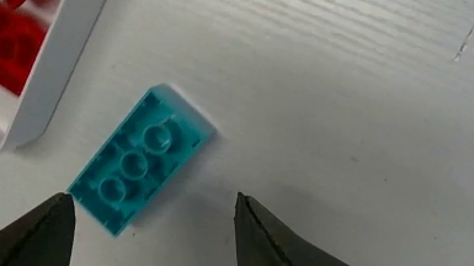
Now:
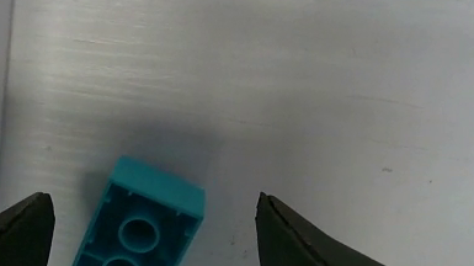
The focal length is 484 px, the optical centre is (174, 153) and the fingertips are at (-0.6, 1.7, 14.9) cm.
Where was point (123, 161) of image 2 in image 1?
[163, 85]
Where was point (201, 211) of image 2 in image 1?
[205, 135]
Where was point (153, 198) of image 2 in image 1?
[175, 114]
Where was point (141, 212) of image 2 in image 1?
[163, 122]
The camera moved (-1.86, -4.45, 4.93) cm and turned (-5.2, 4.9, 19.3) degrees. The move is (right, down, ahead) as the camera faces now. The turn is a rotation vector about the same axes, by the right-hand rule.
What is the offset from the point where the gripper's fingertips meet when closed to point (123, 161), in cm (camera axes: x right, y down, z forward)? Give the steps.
Match in image 1: (163, 85)
Lens distortion: small
Corrected for the turn = (163, 85) rotated by (5.2, -4.9, -19.3) degrees = (92, 54)
Disparity in y = 54 − 161 = -107 px
Pixels from centre = 54 − 153 = -99 px
Depth = (focal length × move down − pixels from centre × move ahead) / disparity = (484 × (-4.45) − (-99) × 4.93) / (-107) = (-2153.8 − (-488.07)) / (-107) = -1665.73 / (-107) = 15.6 cm
Right of the camera = (x − centre x) × depth / focal length = (123 − 174) × 15.6 / 484 = -1.6 cm
Down from the camera = (y − centre y) × depth / focal length = (161 − 153) × 15.6 / 484 = 0.3 cm
From the fingertips = (right, down, depth) − fingertips = (-1.6, 0.3, 15.6) − (-0.6, 1.7, 14.9) = (-1.0, -1.4, 0.7) cm
Between the fingers? maybe
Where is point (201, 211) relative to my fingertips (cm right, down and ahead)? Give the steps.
Match in image 1: (205, 135)
Lens distortion: small
Corrected for the turn = (205, 135) rotated by (5.2, -4.9, -19.3) degrees = (149, 89)
Disparity in y = 89 − 211 = -122 px
Pixels from centre = 89 − 153 = -64 px
Depth = (focal length × move down − pixels from centre × move ahead) / disparity = (484 × (-4.45) − (-64) × 4.93) / (-122) = (-2153.8 − (-315.52)) / (-122) = -1838.28 / (-122) = 15.1 cm
Right of the camera = (x − centre x) × depth / focal length = (201 − 174) × 15.1 / 484 = 0.8 cm
Down from the camera = (y − centre y) × depth / focal length = (211 − 153) × 15.1 / 484 = 1.8 cm
From the fingertips = (right, down, depth) − fingertips = (0.8, 1.8, 15.1) − (-0.6, 1.7, 14.9) = (1.4, 0.1, 0.2) cm
Between the fingers? yes
